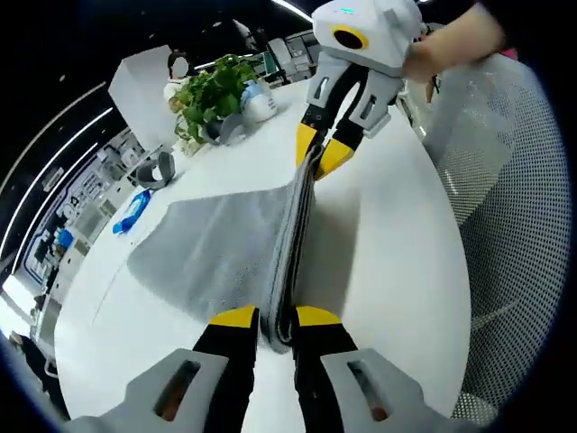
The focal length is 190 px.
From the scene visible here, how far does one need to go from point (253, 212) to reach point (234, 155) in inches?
10.57

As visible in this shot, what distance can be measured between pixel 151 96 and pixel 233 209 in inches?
130.40

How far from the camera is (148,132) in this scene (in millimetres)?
2460

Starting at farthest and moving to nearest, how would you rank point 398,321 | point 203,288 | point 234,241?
point 234,241 → point 203,288 → point 398,321

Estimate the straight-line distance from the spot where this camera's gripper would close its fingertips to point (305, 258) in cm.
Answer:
6.6

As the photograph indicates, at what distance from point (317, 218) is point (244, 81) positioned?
0.60 meters

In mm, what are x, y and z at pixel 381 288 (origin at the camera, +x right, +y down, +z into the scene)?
(83, 57, 136)

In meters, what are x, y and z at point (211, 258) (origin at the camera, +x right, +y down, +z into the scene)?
(-0.089, 0.049, 0.225)

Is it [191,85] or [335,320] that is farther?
[191,85]

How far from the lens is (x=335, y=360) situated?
0.05 metres

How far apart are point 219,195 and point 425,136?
39.0 cm

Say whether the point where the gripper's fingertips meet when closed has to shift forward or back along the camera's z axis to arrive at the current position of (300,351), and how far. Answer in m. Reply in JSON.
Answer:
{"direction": "back", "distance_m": 0.060}

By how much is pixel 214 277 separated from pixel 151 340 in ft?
0.43

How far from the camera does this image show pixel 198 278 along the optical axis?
20.7cm

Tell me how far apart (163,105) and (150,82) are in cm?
54.8

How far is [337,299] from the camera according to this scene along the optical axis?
0.14 meters

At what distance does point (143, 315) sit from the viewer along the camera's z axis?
0.645 ft

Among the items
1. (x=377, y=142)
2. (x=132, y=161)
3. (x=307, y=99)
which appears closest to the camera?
(x=307, y=99)

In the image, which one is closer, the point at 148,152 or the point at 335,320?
the point at 335,320

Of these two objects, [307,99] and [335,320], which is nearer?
[335,320]

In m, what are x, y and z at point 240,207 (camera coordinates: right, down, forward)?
(-0.062, -0.017, 0.275)

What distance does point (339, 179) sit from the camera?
0.25 m

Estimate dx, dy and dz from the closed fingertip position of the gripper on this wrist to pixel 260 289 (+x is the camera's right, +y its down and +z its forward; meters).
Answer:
(-0.018, 0.015, 0.047)

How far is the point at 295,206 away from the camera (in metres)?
0.15

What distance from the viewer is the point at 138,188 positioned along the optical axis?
784 millimetres

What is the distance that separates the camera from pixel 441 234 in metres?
0.14

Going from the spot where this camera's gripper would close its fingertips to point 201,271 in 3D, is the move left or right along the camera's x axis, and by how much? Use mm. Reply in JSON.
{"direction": "left", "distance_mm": 96}
